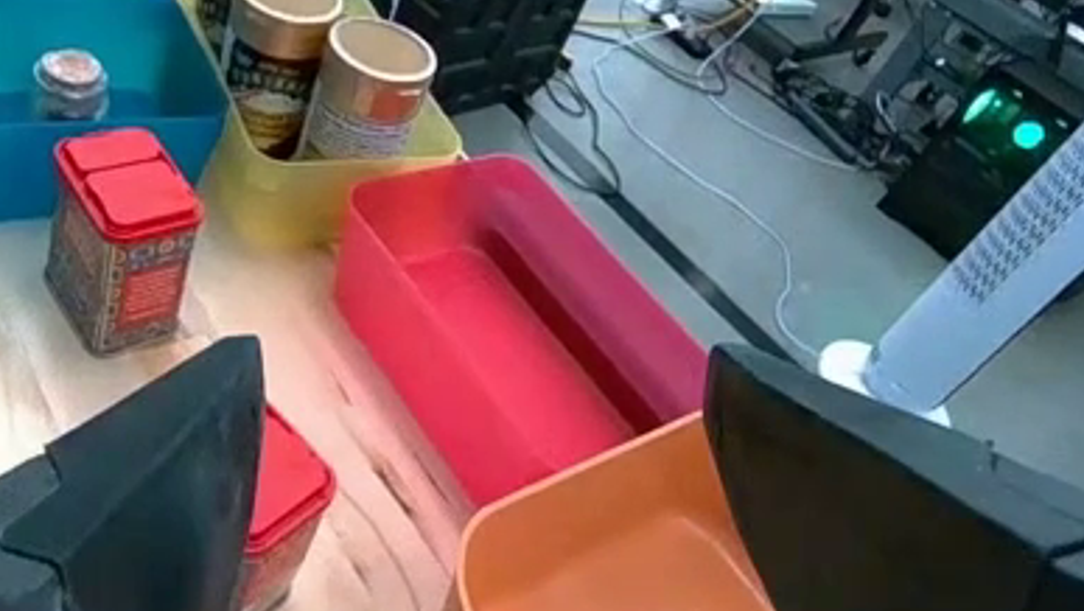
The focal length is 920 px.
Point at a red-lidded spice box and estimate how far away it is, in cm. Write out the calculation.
Location: (130, 206)
Endpoints: (113, 353), (133, 129)
Size in pixels = √((133 - 113)² + (353 - 129)²) = 225 px
Actual size ≈ 10.1 cm
Distance from the camera = focal length × actual size / size in pixels = 920 × 10.1 / 225 = 41.3 cm
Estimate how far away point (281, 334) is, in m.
0.458
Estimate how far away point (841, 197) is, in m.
2.663
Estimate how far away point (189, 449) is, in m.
0.079
